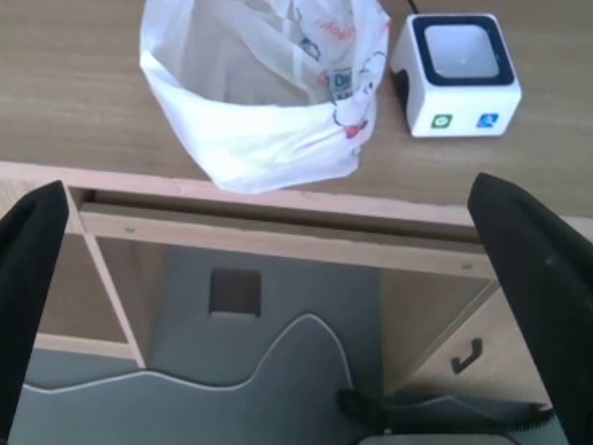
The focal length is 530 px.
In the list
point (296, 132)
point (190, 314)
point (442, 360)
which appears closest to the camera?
point (296, 132)

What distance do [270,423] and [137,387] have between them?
10.66 inches

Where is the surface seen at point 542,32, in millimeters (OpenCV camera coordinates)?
(277, -218, 657)

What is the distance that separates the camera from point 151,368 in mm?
1052

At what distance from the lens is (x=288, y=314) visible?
1158 mm

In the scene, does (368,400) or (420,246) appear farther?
(368,400)

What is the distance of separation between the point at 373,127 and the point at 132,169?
23.7cm

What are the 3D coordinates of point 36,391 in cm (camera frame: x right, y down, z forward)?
(-51.9, 33.9, 99.8)

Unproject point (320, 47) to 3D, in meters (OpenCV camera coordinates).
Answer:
(0.024, -0.187, 0.580)

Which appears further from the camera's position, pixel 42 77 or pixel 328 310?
pixel 328 310

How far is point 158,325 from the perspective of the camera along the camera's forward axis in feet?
3.622

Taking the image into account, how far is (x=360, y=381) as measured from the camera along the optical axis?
1096mm

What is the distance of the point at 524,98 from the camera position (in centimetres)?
59.1

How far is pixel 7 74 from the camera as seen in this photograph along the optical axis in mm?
515

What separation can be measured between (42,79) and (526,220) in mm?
525

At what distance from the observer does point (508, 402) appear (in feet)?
3.573

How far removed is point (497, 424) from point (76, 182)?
0.973 meters

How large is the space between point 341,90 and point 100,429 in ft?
2.631

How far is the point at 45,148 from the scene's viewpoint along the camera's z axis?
468 mm

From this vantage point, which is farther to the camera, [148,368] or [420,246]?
[148,368]

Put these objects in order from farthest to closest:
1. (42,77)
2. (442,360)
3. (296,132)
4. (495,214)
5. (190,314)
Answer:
(190,314) > (442,360) > (42,77) > (296,132) > (495,214)

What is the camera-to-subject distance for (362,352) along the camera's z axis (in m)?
1.130

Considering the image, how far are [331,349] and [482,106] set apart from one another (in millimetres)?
721
